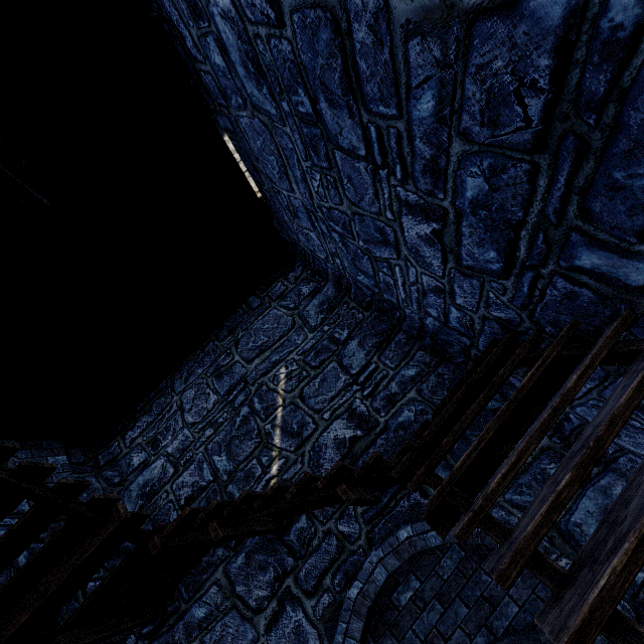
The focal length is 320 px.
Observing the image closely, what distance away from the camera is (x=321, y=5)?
2.21 metres

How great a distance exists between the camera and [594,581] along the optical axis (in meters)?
1.14

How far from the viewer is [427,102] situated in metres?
2.18

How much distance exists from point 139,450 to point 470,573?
5920 mm

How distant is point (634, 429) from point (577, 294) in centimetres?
188

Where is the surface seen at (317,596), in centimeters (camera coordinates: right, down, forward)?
(-6, 366, 429)

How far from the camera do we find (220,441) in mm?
5805

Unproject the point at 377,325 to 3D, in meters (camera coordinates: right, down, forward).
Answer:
(1.02, 0.06, 5.91)

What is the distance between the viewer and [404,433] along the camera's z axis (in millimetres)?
4930

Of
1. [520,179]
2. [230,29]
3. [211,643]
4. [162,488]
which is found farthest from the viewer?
[162,488]

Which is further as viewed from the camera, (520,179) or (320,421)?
(320,421)

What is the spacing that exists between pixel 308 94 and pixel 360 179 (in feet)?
3.00

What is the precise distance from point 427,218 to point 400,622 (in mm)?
5134

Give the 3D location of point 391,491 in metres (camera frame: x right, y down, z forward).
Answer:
(1.00, 2.43, 4.61)

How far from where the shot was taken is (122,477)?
19.9 feet

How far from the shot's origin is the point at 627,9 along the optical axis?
4.13ft

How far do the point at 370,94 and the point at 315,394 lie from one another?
4437mm

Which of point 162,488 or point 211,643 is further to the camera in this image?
point 162,488

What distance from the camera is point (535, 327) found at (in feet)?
10.3

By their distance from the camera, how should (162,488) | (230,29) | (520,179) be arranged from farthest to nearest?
(162,488)
(230,29)
(520,179)

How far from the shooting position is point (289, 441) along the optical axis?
17.8ft

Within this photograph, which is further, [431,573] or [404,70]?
[431,573]

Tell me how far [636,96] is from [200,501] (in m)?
6.59
